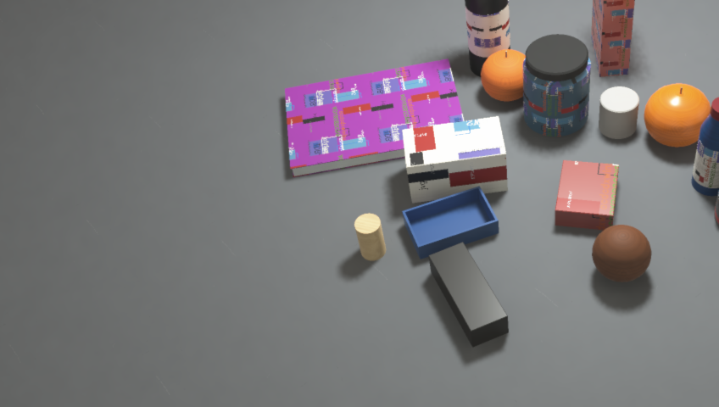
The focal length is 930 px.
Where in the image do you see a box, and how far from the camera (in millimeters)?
(455,158), 1168 millimeters

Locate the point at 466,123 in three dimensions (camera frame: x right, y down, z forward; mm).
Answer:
(139, -104, 1207)

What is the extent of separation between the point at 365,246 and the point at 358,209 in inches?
3.64

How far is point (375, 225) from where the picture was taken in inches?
44.78

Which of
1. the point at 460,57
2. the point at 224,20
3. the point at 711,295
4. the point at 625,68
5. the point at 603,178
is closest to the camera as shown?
the point at 711,295

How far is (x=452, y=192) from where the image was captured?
1211 mm

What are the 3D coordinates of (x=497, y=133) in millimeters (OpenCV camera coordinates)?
(176, -89, 1187)

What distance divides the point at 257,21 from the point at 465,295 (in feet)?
2.231

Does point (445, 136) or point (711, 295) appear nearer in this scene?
point (711, 295)

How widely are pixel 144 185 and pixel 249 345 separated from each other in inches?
13.14

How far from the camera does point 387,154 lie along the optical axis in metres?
1.276

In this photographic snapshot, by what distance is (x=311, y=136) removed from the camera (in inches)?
51.60

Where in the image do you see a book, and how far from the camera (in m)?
[366, 115], 1.321 m

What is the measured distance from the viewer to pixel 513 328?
1076mm

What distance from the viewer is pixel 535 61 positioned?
1.199 metres

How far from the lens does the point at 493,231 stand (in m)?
1.164

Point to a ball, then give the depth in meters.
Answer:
(621, 253), 1.050 meters

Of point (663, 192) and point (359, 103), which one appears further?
point (359, 103)

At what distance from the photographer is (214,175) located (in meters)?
1.315

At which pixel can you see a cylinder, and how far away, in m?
[370, 236], 1.137 m

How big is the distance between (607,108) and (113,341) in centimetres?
69.6
